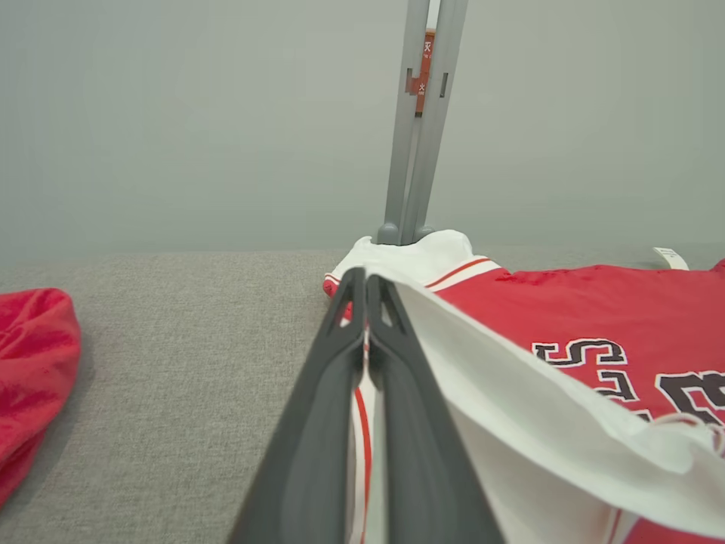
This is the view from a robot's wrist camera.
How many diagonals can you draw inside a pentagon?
A pentagon has five diagonals.

Pixel column 143, row 49 and pixel column 263, row 348: which of them is farther from the lens? Reply in plain English.
That's pixel column 143, row 49.

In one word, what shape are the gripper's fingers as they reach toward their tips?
Tapered

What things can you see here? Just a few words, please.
Red and white clothing, a grey surface, grey gripper fingers

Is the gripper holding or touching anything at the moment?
Yes, its fingertips are pinching a piece of white fabric.

